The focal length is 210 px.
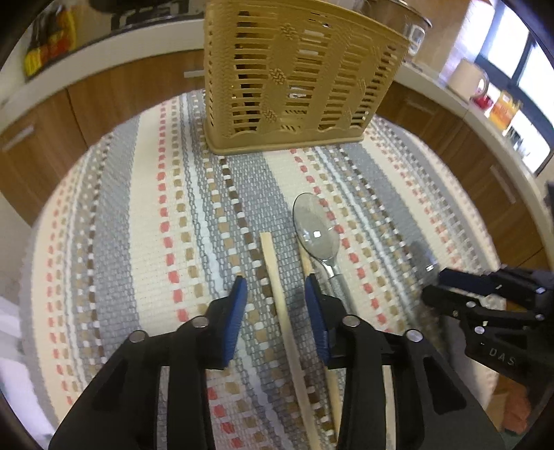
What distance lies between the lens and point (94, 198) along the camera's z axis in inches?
5.41

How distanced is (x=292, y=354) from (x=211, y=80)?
19.9 centimetres

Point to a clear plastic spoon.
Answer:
(317, 232)

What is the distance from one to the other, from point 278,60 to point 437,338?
25.1cm

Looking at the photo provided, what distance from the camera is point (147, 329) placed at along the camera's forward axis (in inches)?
4.00

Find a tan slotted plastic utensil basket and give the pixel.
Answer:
[295, 79]

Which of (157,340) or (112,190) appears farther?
(112,190)

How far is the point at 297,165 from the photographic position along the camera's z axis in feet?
0.622

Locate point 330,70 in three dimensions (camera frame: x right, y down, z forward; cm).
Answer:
(4.2, -12.3, 13.3)

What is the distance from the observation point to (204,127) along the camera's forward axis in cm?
19.7

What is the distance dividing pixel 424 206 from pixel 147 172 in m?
0.282

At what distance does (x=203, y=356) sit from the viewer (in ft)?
0.203

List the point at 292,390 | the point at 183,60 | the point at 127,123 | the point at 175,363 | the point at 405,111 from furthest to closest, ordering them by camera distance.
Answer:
the point at 405,111 > the point at 183,60 > the point at 127,123 > the point at 292,390 > the point at 175,363

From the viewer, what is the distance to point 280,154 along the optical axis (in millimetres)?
194

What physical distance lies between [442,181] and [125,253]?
14.74 inches

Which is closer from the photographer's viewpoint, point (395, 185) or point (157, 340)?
point (157, 340)

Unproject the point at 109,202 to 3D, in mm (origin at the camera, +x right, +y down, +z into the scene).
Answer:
(-141, -20, 139)

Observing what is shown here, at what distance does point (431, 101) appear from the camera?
0.396 m

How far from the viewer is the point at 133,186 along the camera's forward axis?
0.150 m

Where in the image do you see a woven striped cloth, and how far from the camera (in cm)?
[131, 222], 13.5 cm
